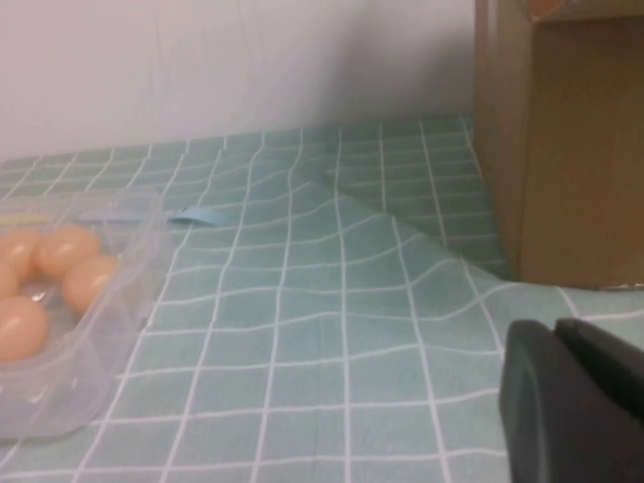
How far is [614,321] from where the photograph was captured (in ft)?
1.164

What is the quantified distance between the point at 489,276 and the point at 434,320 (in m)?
0.050

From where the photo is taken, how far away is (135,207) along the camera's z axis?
19.66 inches

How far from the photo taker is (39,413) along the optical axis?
0.339 metres

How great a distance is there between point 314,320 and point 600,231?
0.602ft

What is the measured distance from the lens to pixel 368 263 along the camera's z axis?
17.65 inches

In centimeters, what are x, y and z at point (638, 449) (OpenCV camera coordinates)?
(3.6, 2.2, 6.8)

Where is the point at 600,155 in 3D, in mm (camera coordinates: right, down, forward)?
(158, -51, 339)

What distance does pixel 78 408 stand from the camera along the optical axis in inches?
13.79

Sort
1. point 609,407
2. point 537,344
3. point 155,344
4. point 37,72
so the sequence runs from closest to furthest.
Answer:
point 609,407 → point 537,344 → point 155,344 → point 37,72

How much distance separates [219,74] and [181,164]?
0.109 meters

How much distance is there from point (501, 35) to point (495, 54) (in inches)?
1.24

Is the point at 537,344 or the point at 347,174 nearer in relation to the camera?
the point at 537,344

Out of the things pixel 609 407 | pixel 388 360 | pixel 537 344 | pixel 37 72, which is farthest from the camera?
pixel 37 72

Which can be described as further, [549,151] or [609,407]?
[549,151]

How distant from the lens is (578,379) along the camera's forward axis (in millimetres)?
88

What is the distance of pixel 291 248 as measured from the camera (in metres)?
0.486

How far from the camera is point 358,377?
0.354m

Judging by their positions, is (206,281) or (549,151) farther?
(206,281)

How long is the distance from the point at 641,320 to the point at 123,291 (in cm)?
31.7

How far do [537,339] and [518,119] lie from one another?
29.0cm

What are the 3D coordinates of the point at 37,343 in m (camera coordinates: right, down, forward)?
(-0.170, 0.059, 0.377)

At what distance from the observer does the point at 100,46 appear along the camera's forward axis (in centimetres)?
66.5
